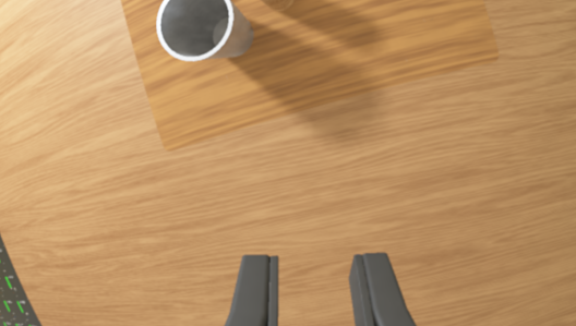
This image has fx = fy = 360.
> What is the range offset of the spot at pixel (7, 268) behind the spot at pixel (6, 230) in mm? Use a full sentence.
The spot at pixel (7, 268) is farther from the camera than the spot at pixel (6, 230) by 907 mm.
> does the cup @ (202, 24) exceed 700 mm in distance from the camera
No.
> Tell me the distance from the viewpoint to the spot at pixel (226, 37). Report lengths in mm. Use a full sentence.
The distance from the camera to the spot at pixel (226, 37) is 282 mm.
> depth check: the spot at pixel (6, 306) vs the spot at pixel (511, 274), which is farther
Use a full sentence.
Between the spot at pixel (6, 306) and the spot at pixel (511, 274), the more distant from the lens is the spot at pixel (6, 306).
